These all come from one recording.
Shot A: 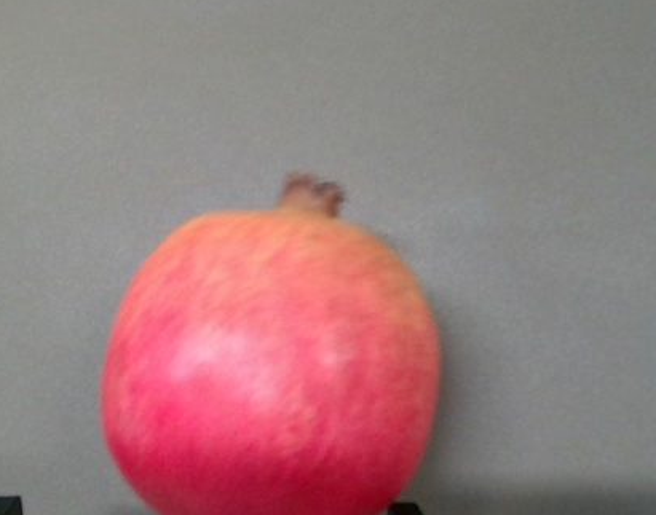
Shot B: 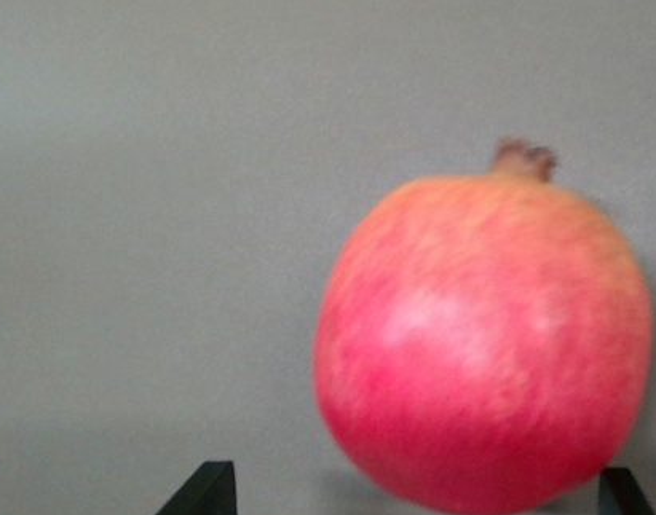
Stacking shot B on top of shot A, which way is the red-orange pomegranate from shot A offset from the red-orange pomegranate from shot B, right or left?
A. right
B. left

B

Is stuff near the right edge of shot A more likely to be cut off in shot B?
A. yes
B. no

A

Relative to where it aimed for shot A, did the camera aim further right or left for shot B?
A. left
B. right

A

